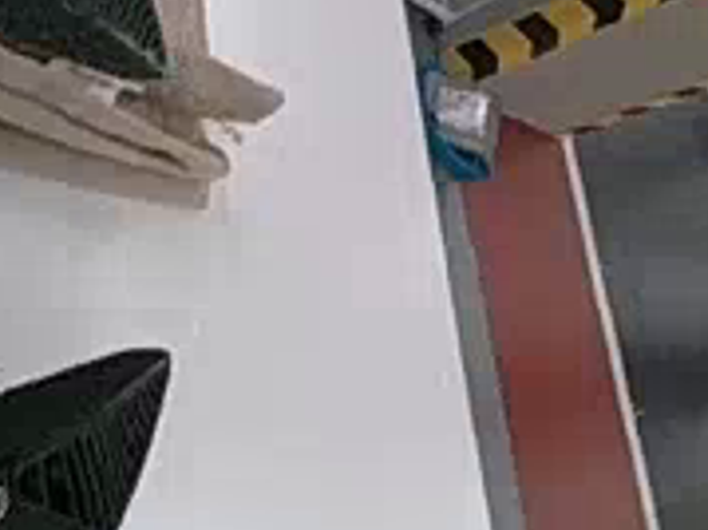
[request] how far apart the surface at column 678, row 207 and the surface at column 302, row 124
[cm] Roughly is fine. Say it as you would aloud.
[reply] four hundred twenty-five centimetres
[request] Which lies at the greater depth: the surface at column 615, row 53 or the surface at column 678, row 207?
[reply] the surface at column 678, row 207
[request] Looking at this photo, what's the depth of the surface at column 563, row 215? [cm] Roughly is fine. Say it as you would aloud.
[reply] two hundred ninety-two centimetres
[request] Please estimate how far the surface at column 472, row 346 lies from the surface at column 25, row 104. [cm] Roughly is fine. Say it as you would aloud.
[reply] one hundred ninety-four centimetres
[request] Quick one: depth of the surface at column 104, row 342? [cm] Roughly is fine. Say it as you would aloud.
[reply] thirty-two centimetres
